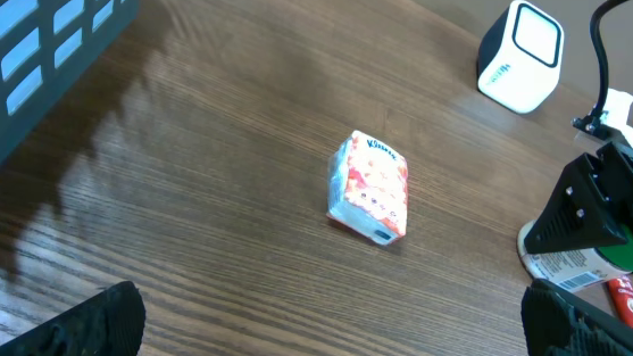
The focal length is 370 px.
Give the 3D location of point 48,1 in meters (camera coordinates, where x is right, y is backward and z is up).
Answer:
(-0.113, -0.158, 0.074)

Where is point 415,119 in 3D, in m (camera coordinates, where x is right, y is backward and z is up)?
(0.102, -0.375, 0.060)

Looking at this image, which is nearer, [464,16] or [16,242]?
[16,242]

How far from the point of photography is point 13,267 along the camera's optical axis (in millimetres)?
182

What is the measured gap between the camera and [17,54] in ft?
0.507

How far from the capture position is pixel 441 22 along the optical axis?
54.5cm

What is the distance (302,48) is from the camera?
0.370 metres

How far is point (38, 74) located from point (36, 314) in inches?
4.38

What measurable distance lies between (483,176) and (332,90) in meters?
0.175

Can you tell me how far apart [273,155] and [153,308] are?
0.130m

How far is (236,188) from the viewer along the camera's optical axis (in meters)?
0.251

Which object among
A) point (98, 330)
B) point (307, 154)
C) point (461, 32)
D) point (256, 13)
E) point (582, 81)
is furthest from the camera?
point (582, 81)

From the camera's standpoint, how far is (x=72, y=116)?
23.6cm

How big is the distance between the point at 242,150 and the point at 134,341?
18.7 centimetres

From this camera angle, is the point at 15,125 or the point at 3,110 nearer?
the point at 3,110

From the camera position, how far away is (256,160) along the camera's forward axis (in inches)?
10.62

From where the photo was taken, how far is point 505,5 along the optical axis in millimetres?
535

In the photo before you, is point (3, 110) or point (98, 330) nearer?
point (98, 330)

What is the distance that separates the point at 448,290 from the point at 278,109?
19.4cm

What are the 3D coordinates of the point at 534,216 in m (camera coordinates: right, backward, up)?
(0.221, -0.362, -0.039)

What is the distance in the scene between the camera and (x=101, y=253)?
199 mm

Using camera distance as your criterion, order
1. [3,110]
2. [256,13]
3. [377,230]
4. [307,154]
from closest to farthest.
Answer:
[3,110] → [377,230] → [307,154] → [256,13]

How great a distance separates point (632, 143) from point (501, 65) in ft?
0.636
